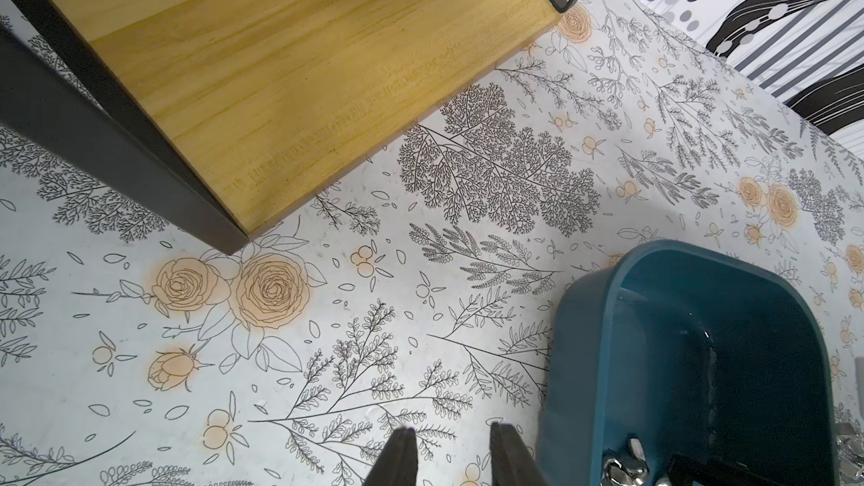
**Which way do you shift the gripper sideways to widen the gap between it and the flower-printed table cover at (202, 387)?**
right

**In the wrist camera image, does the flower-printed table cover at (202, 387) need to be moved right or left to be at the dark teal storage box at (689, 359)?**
right

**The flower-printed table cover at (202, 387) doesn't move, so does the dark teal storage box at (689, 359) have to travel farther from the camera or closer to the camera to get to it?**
closer

